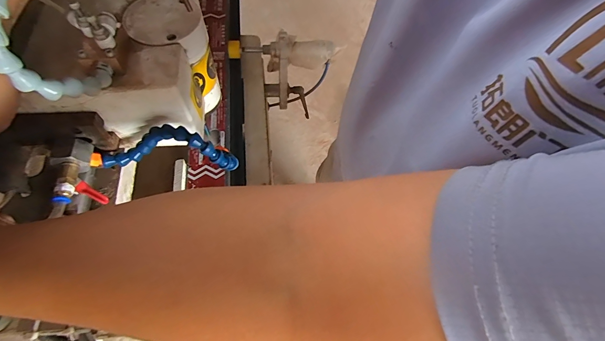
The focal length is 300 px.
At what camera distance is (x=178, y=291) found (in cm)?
14.0

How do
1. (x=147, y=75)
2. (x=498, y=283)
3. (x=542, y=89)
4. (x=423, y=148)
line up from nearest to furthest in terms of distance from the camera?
1. (x=498, y=283)
2. (x=542, y=89)
3. (x=423, y=148)
4. (x=147, y=75)

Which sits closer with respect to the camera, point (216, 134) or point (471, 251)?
point (471, 251)

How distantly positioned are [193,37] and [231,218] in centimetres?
23.3

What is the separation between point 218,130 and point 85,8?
29.6 centimetres

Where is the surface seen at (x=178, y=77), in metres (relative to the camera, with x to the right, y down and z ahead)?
(-0.117, -0.088, 0.285)

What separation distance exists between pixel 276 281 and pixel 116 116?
0.862 ft

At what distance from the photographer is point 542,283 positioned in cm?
7.9

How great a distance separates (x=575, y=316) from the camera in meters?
0.075

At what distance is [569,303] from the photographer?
0.248 ft

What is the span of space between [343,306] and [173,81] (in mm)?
250

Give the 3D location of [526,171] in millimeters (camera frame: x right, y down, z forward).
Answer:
(73, 0, 99)

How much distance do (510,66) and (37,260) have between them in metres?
0.254

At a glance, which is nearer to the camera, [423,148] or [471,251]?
[471,251]

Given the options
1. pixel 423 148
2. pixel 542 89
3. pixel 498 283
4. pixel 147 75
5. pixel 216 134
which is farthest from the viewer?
pixel 216 134

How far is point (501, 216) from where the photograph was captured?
0.297 ft

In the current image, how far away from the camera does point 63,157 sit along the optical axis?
290 mm

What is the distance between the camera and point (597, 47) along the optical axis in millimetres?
100

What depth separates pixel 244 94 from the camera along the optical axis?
0.734 m

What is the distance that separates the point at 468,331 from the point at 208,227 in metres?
0.121

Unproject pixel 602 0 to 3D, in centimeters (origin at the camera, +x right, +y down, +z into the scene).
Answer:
(10.4, -5.9, 10.5)

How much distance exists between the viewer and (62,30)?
11.36 inches

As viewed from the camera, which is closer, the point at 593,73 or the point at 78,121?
the point at 593,73
